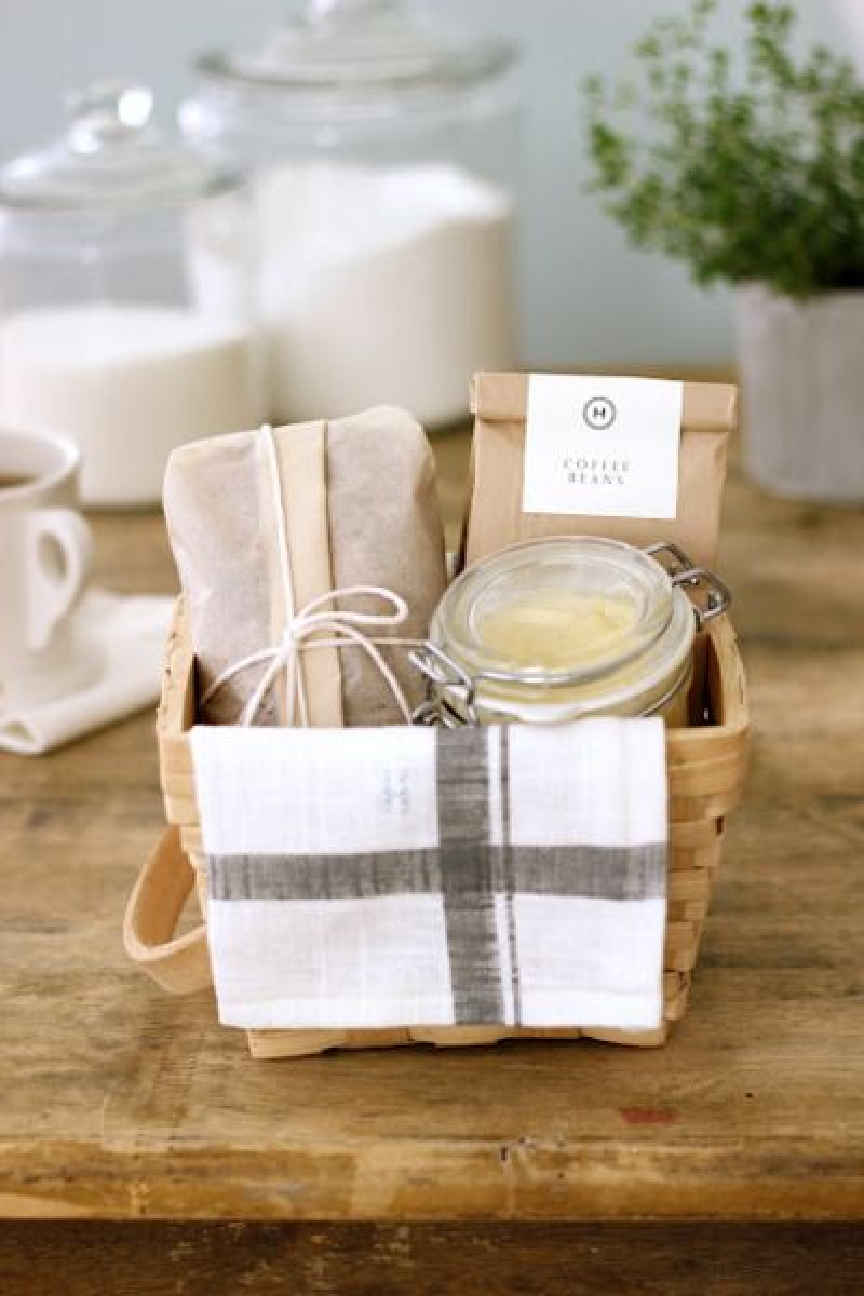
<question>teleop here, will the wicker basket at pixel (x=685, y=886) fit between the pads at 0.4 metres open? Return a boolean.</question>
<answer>true</answer>
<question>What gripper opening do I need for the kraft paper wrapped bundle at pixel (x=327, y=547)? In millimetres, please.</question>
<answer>98 millimetres, roughly.</answer>
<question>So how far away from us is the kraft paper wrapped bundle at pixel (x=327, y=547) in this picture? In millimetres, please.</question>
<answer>The camera is 1079 millimetres from the kraft paper wrapped bundle at pixel (x=327, y=547).</answer>
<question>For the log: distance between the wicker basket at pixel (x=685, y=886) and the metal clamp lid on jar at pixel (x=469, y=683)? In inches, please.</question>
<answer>Somewhere around 4.2 inches.</answer>
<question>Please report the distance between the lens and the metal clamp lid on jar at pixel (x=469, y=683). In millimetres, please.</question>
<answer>The metal clamp lid on jar at pixel (x=469, y=683) sits about 1016 millimetres away.</answer>
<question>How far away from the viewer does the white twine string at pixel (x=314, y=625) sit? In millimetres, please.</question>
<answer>Approximately 1065 millimetres.</answer>
